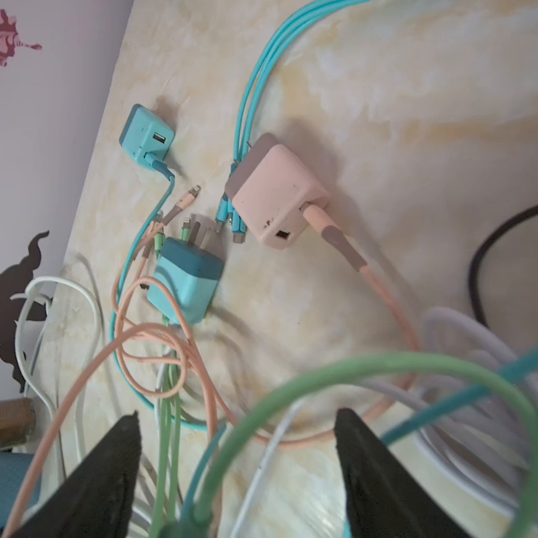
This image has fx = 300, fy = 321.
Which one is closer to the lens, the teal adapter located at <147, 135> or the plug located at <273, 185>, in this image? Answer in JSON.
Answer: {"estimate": "plug"}
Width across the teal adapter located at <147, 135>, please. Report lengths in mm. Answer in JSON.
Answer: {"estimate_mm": 46}
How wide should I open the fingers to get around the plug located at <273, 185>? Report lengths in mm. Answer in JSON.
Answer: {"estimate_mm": 50}
